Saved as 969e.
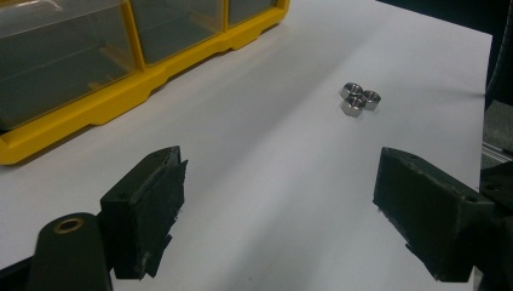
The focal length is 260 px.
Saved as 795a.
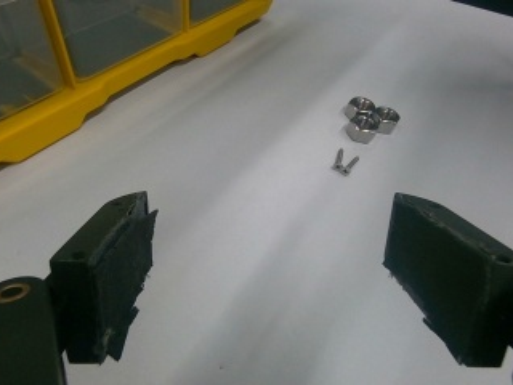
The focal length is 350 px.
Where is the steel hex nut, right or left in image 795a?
Right.
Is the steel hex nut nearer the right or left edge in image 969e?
Right.
